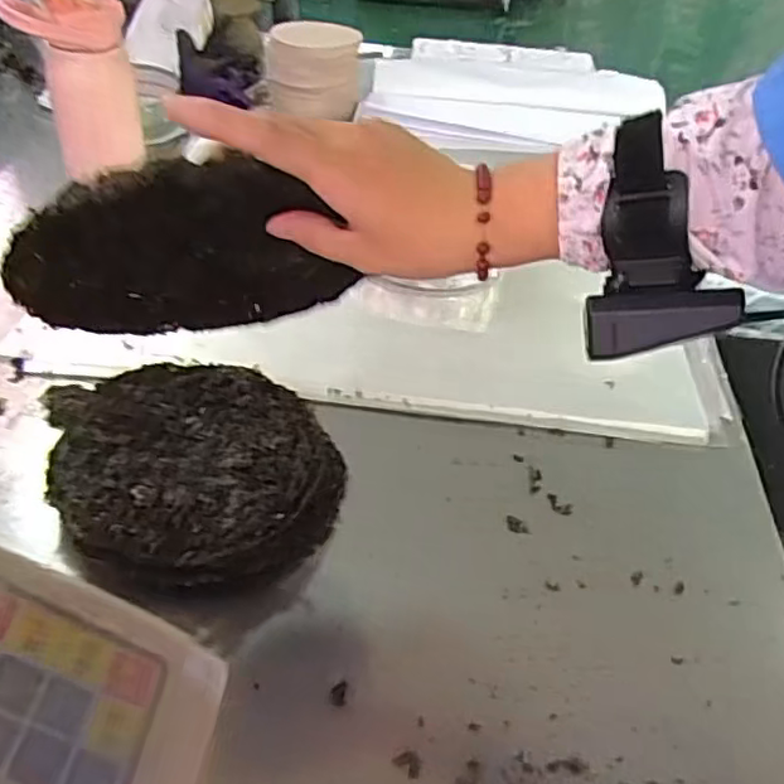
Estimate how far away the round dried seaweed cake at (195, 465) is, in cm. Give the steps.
Opposite edges: (45, 478), (348, 478)
True size: about 23.7 cm
Size in the image = 348 - 45 = 303 px
Focal length: about 750 px
Distance from the camera = focal length * true size / size in the image = 750 * 23.7 / 303 = 58.7 cm
